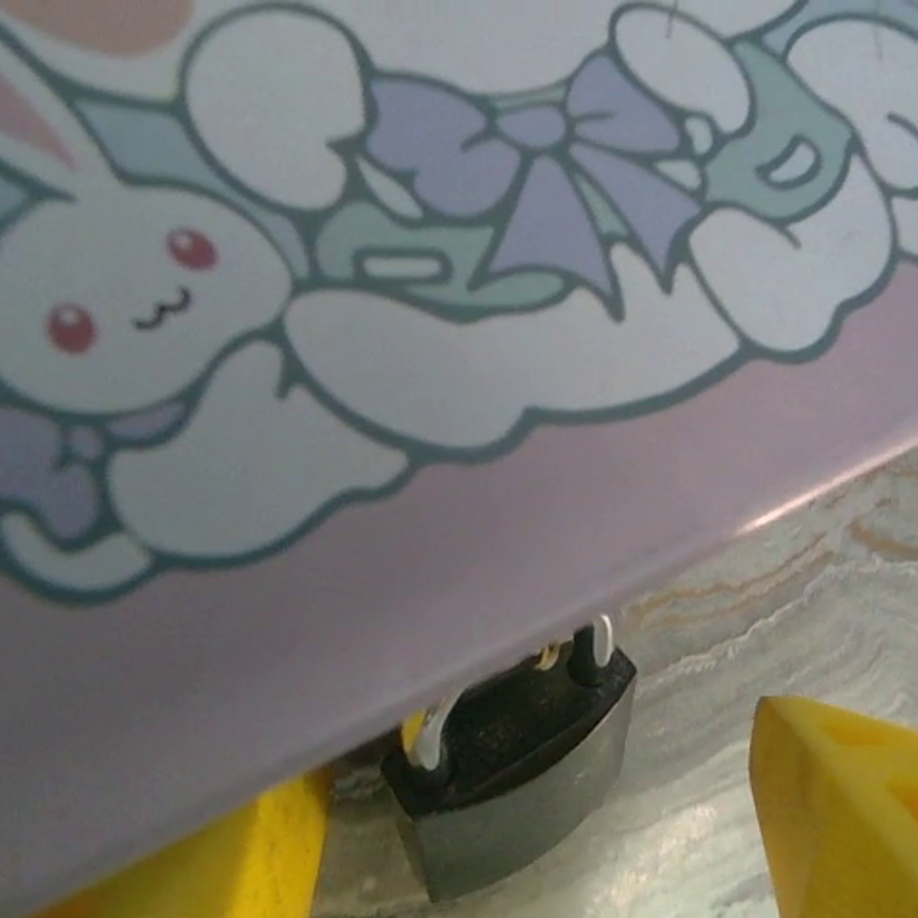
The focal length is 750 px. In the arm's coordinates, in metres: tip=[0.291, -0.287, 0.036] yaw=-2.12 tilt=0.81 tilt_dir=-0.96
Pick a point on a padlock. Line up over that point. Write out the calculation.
Padlock: at (500, 769)
Going straight down, the gripper lands at: (524, 736)
Offset right in the image: about -0.002 m
Offset up in the image: about -0.004 m
Image right, in the arm's axes = (cos(yaw), sin(yaw)) = (cos(-2.12), sin(-2.12)) = (-0.522, -0.853)
Image up, in the arm's axes = (-sin(yaw), cos(yaw)) = (0.853, -0.522)
Move = offset right * image right + offset up * image up = -0.002 * (-0.522, -0.853) + (-0.004) * (0.853, -0.522) = (-0.002, 0.004) m
Goal = tip + move = (0.291, -0.287) + (-0.002, 0.004) = (0.289, -0.283) m
Distance to move = sqrt((-0.002)^2 + 0.004^2) = 0.004 m
Lined up before moving (within 0.02 m)? 0.004 < 0.02, so yes
